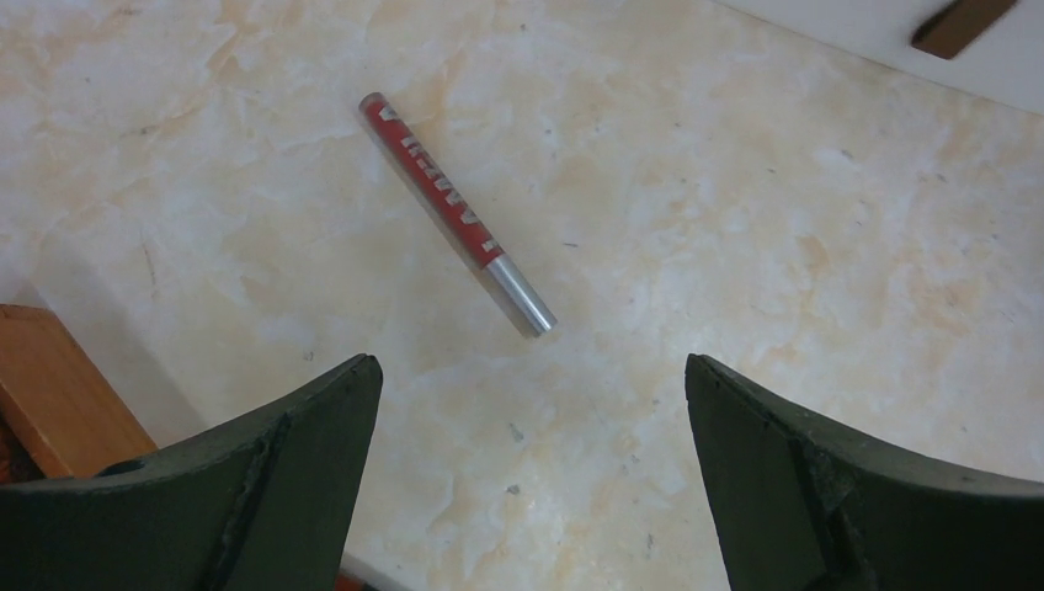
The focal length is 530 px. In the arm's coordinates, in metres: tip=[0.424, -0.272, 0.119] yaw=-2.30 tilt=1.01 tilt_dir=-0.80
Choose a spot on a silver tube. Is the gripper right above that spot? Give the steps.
Silver tube: at (509, 277)
Going straight down, the gripper lands at: (508, 367)
Error right in the picture ≈ 0.000 m
Error up in the picture ≈ 0.040 m
Picture right, in the arm's axes = (cos(yaw), sin(yaw)) = (cos(-2.30), sin(-2.30)) = (-0.666, -0.746)
Picture up, in the arm's axes = (-sin(yaw), cos(yaw)) = (0.746, -0.666)
Move = error right × picture right + error up × picture up = 0.000 × (-0.666, -0.746) + 0.040 × (0.746, -0.666) = (0.030, -0.027) m
New position = tip + move = (0.424, -0.272) + (0.030, -0.027) = (0.454, -0.299) m
Distance to move = √(0.030² + (-0.027)²) = 0.040 m
Lined up (within 0.02 m)? 0.040 ≥ 0.02, so no
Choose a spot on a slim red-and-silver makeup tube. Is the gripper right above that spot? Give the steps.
Slim red-and-silver makeup tube: at (393, 132)
Going straight down, the gripper lands at: (508, 367)
Error right in the picture ≈ -0.053 m
Error up in the picture ≈ 0.104 m
Picture right, in the arm's axes = (cos(yaw), sin(yaw)) = (cos(-2.30), sin(-2.30)) = (-0.666, -0.746)
Picture up, in the arm's axes = (-sin(yaw), cos(yaw)) = (0.746, -0.666)
Move = error right × picture right + error up × picture up = -0.053 × (-0.666, -0.746) + 0.104 × (0.746, -0.666) = (0.113, -0.030) m
New position = tip + move = (0.424, -0.272) + (0.113, -0.030) = (0.537, -0.302) m
Distance to move = √(0.113² + (-0.030)²) = 0.117 m
Lined up (within 0.02 m)? 0.117 ≥ 0.02, so no
